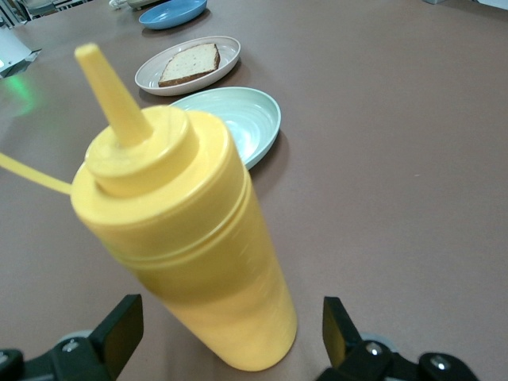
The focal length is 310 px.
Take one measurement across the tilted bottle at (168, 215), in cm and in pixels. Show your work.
Physical size: about 5.7 cm
Opposite edges: (125, 265), (233, 142)
Size in pixels = sqrt((233 - 125)^2 + (265 - 142)^2) = 164 px
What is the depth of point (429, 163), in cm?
29.4
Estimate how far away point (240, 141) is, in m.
0.375
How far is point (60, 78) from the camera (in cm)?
72.3
